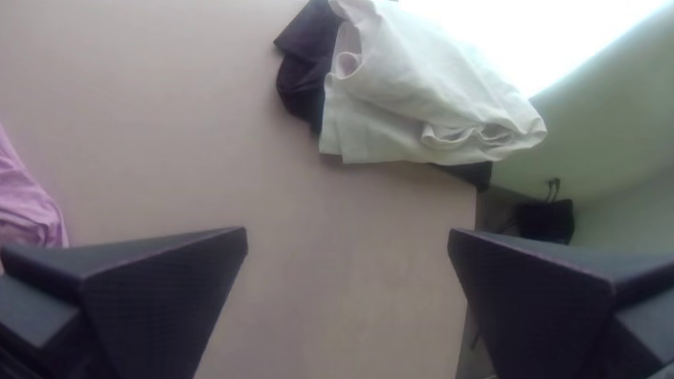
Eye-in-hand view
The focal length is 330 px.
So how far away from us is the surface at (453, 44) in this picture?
~39.0 cm.
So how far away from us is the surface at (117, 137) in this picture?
~32.4 cm.
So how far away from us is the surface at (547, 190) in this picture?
~132.6 cm.
